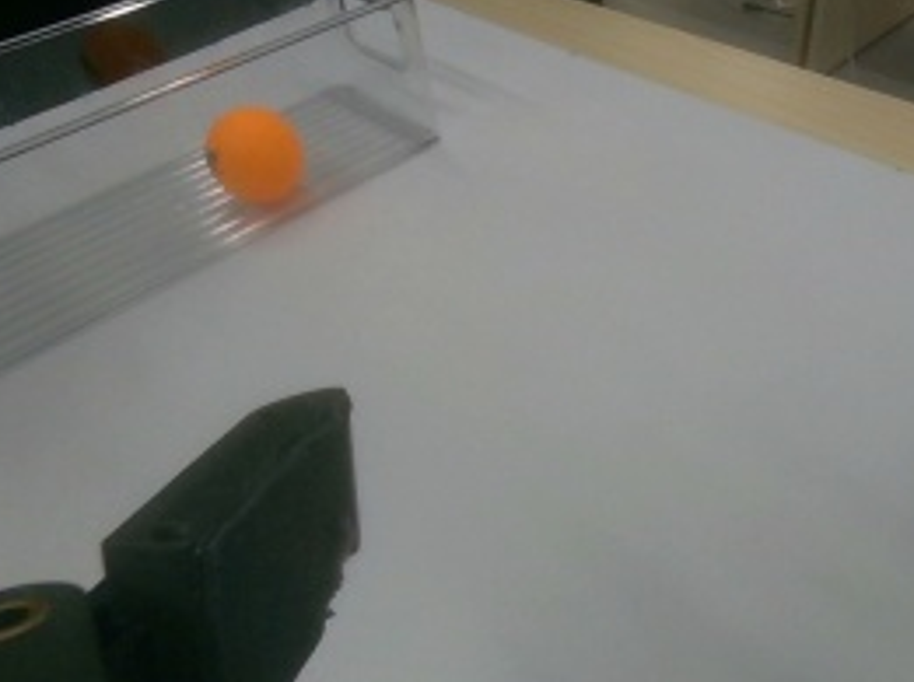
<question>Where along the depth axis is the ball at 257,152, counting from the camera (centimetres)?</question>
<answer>31.8 cm</answer>
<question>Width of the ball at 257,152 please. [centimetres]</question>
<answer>3.8 cm</answer>
